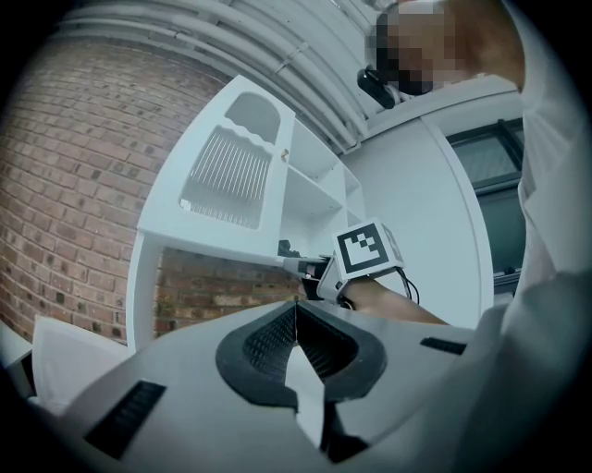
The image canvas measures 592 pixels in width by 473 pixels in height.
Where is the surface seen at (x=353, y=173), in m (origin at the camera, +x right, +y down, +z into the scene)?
(0.659, -0.689, 1.434)

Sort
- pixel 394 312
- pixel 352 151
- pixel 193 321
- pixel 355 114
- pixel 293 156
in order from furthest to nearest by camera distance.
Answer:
pixel 352 151 → pixel 355 114 → pixel 293 156 → pixel 193 321 → pixel 394 312

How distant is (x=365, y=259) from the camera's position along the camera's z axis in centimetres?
15.0

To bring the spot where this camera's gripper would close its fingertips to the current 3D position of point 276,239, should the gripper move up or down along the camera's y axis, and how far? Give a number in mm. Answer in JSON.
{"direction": "up", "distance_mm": 39}

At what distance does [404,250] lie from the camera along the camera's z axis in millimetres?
921

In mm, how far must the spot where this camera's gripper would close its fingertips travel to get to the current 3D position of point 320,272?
96

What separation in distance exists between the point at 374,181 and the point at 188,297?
1625 millimetres

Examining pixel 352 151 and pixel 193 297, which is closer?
pixel 193 297

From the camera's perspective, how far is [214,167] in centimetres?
27.7

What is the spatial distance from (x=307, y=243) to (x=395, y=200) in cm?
91.0

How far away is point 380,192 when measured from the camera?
1.165 metres

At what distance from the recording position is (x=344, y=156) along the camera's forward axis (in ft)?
5.192

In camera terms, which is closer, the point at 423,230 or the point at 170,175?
the point at 170,175

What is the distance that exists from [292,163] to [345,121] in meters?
1.220

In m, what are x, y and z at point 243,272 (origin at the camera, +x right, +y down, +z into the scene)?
(-0.232, 0.171, 0.596)

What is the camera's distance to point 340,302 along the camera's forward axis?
166mm

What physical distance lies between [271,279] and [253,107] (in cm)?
75.6

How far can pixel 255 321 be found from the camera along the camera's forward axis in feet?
0.244

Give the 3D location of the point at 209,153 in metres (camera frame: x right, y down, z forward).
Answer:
(-0.200, -0.188, 0.270)

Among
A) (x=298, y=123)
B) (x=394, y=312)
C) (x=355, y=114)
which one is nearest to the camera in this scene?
(x=394, y=312)

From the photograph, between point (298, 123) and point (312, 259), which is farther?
point (298, 123)

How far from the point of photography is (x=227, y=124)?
295 mm

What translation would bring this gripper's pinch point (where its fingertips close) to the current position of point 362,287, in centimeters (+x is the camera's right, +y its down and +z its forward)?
(7.8, 1.6, 5.3)

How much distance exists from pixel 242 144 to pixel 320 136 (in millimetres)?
1395

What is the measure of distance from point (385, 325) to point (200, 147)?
0.405m

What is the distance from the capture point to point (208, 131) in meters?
0.260

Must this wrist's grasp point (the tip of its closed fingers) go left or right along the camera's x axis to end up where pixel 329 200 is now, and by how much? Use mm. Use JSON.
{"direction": "right", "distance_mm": 158}
